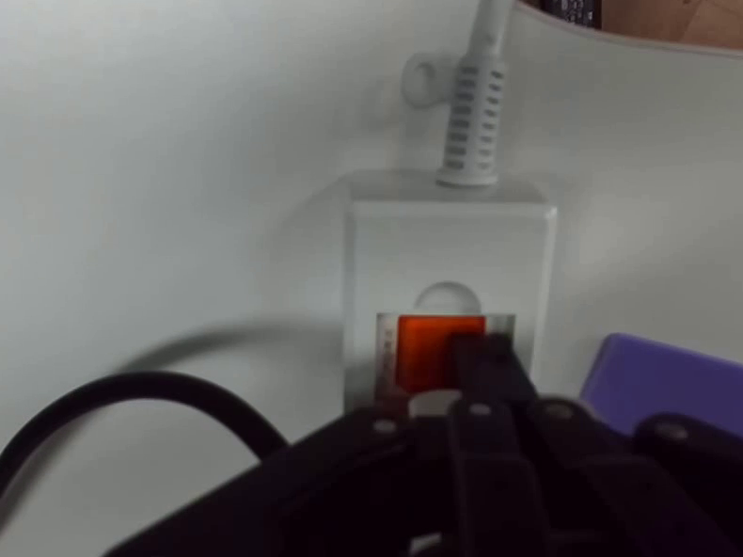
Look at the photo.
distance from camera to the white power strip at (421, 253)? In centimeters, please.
15.9 centimetres
